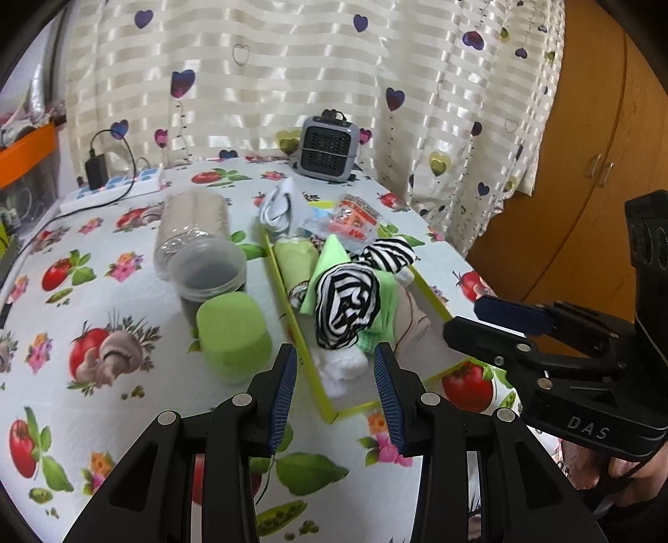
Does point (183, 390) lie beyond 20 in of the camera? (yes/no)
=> No
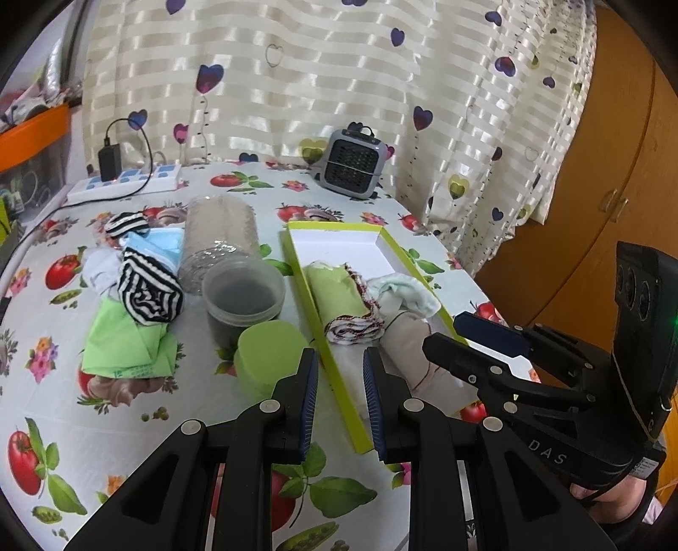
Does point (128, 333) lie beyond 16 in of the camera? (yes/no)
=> No
